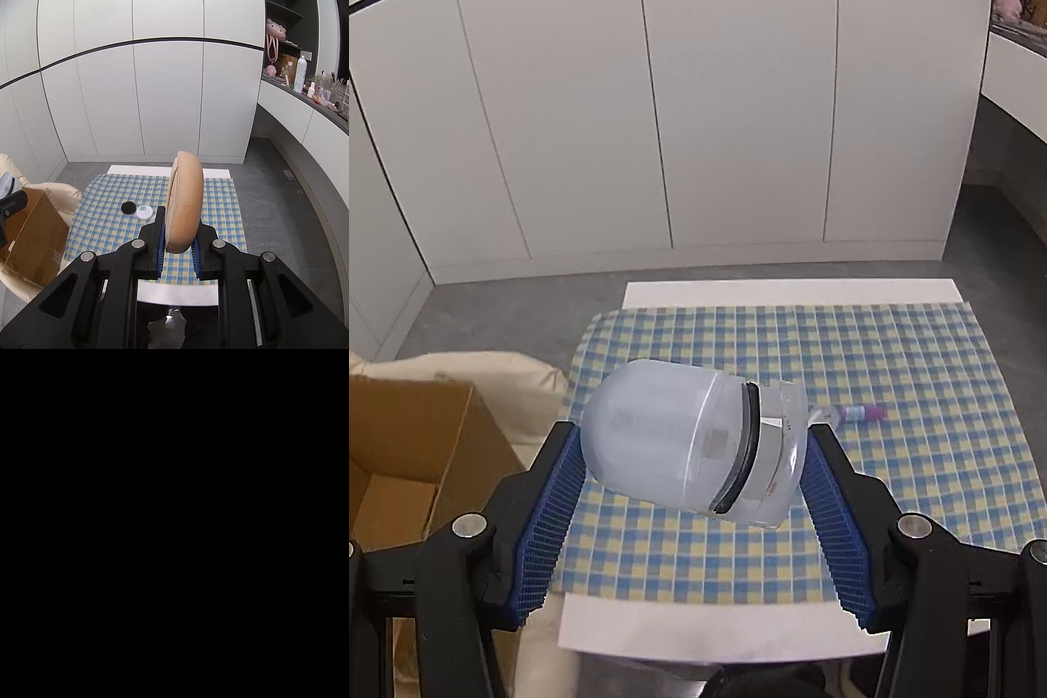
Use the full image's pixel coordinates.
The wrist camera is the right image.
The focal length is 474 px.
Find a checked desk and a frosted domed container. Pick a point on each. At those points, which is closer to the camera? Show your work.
Checked desk: at (923, 349), depth ≈ 61.8 cm
Frosted domed container: at (685, 445), depth ≈ 10.9 cm
Depths: 10.9 < 61.8
Closer: frosted domed container
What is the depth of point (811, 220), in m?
1.384
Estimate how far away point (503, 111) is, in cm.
114.1
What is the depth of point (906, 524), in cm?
7.3
